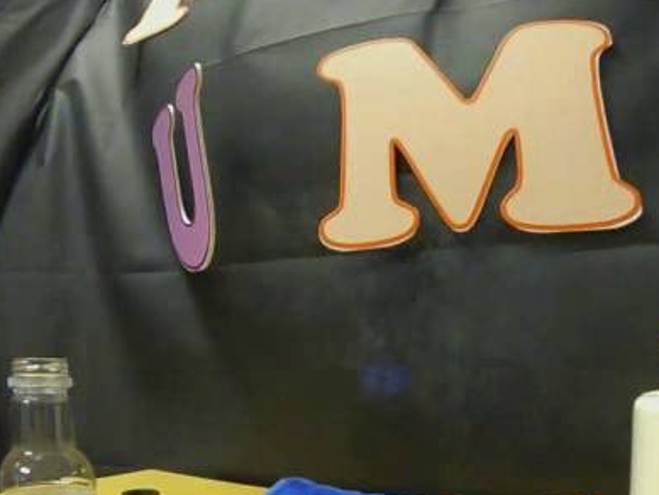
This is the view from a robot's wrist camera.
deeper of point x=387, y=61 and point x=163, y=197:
point x=163, y=197
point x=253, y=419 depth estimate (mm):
739
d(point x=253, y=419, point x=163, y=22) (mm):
977
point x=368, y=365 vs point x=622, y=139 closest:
point x=622, y=139
